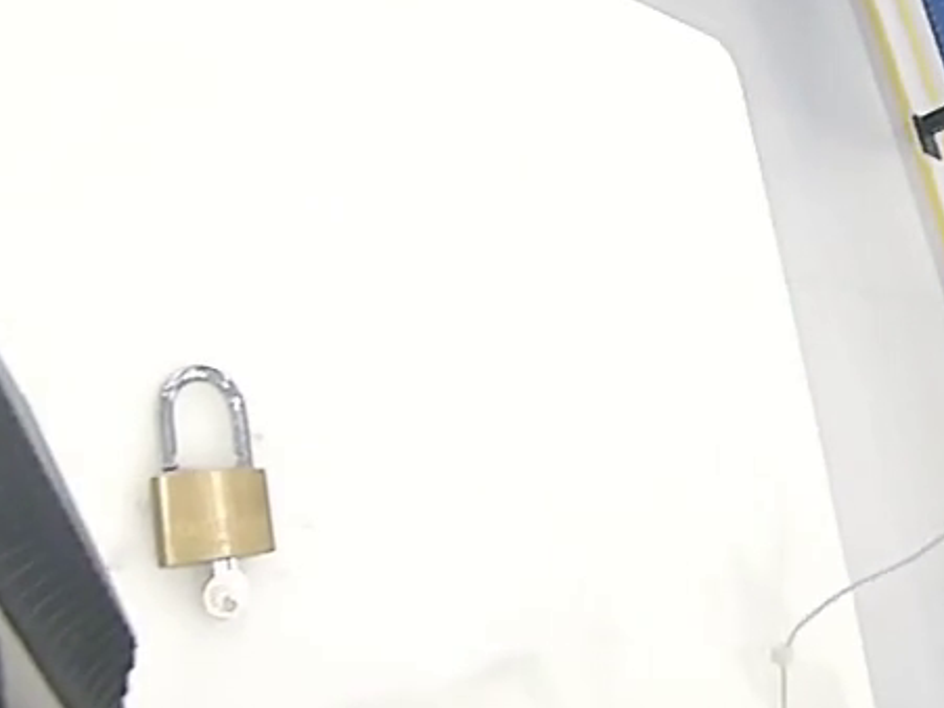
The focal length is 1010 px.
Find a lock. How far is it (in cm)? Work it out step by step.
Pixel: (210, 507)
Opposite edges: (193, 365), (225, 616)
Size in pixels = sqrt((225 - 193)**2 + (616 - 365)**2) = 253 px
Actual size ~ 9.9 cm
Depth = focal length * actual size / size in pixels = 1010 * 9.9 / 253 = 39.5 cm
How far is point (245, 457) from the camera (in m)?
0.402
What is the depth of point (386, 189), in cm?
49.9
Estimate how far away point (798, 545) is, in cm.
70.4
